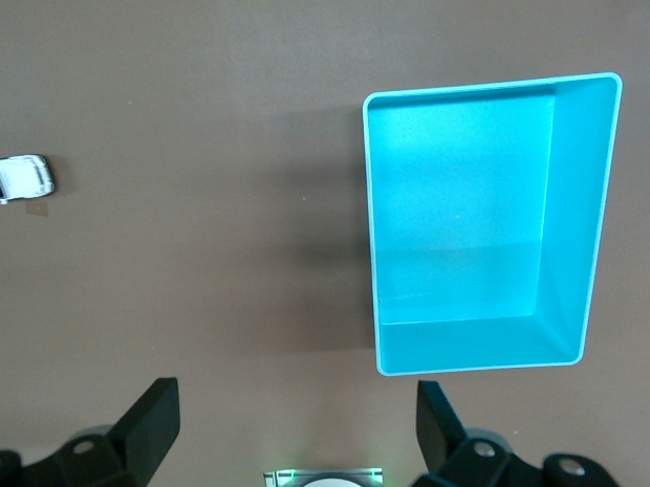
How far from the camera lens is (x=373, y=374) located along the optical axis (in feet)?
1.973

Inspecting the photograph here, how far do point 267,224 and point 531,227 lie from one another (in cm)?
34.1

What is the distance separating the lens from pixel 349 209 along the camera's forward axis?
52.2 cm

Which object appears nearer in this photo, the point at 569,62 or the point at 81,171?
the point at 569,62

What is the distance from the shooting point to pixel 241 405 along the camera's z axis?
2.059 feet

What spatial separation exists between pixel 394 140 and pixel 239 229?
22.8 cm

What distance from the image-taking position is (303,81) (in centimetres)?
47.3

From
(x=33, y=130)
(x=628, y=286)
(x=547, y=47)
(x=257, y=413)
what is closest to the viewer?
(x=547, y=47)

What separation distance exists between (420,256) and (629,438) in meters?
0.463

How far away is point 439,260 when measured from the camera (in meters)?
0.538

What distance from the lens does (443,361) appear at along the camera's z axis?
0.490 meters

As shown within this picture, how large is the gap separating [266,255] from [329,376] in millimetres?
211

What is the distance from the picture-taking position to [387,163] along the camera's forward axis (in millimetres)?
499

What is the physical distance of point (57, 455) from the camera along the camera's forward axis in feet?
0.338

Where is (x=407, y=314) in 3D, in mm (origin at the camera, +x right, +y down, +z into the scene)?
(115, 99, 565)

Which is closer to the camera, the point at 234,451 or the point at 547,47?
the point at 547,47

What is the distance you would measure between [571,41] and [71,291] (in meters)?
0.712

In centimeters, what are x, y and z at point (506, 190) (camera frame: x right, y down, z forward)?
(22.8, -6.7, 50.5)

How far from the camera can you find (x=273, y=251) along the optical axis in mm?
543

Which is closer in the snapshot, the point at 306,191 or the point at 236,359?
the point at 306,191

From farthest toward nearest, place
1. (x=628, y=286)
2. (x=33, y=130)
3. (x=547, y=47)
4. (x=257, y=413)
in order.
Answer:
(x=257, y=413)
(x=628, y=286)
(x=33, y=130)
(x=547, y=47)

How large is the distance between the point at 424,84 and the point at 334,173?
147 millimetres

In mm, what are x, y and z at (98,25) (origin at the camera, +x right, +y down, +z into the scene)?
(-259, -249, 460)
